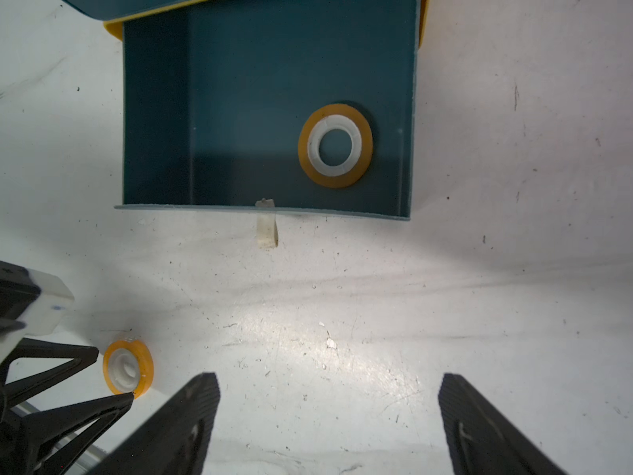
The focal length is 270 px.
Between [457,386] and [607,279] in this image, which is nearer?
[457,386]

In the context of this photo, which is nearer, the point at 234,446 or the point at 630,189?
the point at 630,189

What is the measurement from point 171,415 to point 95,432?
0.20 meters

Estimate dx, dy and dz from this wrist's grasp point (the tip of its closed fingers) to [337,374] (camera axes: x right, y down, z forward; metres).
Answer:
(0.011, 0.047, 0.108)

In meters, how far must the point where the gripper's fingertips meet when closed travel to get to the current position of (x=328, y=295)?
0.11

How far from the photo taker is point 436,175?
179 mm

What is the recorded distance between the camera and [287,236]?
214 mm

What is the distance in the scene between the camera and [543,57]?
0.16 m

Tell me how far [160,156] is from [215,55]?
9.3cm

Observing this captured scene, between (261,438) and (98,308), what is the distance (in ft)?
0.66

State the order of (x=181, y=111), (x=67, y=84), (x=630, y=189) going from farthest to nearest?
(x=67, y=84) → (x=181, y=111) → (x=630, y=189)

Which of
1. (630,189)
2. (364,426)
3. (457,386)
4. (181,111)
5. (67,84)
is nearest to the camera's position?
(457,386)

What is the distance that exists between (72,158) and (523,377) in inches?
16.95

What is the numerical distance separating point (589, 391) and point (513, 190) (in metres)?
0.12

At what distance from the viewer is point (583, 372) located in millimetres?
156

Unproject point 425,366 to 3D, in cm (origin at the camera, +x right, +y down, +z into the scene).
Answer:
(7.7, 8.5, 18.4)

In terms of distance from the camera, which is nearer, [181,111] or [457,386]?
[457,386]

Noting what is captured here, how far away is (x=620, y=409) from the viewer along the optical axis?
0.493 ft

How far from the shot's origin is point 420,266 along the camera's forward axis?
18.3 cm

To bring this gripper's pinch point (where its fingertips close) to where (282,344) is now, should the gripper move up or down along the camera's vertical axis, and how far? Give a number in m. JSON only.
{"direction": "down", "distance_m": 0.030}

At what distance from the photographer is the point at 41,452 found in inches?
6.76

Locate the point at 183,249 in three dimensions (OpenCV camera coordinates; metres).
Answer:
(-0.118, 0.010, 0.244)

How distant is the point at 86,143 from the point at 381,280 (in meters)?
0.31

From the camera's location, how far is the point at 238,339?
0.23 meters

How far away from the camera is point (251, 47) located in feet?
0.71

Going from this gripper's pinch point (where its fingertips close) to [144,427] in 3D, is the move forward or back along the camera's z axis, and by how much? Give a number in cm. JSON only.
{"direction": "back", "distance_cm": 2.4}

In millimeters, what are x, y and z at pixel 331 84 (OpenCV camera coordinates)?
(12, -106, 198)
